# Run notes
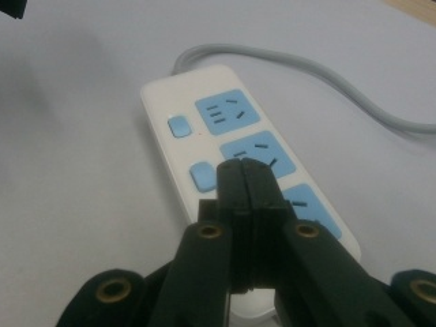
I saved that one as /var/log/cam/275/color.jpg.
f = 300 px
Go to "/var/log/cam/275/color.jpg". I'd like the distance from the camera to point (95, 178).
197 mm

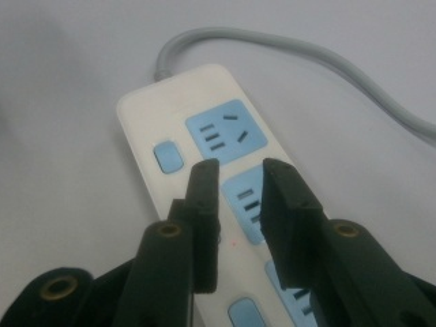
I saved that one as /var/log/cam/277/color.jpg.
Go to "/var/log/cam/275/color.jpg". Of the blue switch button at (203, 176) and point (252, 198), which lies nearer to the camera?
point (252, 198)

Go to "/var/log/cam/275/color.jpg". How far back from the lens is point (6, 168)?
202 mm

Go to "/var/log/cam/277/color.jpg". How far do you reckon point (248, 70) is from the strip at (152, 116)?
90 mm

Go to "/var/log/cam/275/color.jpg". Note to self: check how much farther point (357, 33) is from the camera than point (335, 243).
231 mm

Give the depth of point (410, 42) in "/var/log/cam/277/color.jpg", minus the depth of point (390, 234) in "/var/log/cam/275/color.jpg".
52 mm

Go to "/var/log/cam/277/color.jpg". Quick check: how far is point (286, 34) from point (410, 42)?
95 mm

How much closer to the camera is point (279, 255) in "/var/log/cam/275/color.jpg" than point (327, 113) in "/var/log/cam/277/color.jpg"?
123 mm

